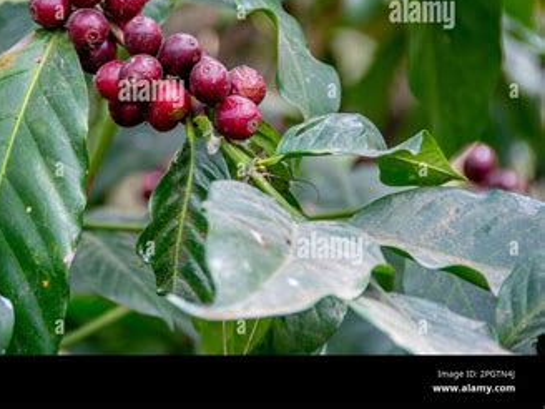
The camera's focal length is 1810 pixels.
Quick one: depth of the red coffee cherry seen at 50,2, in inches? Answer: About 21.1 in
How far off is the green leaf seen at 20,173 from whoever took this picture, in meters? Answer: About 0.529 m
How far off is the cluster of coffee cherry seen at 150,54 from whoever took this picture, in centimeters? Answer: About 52.3 cm
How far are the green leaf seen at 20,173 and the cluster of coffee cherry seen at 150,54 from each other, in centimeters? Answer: About 5.2 cm
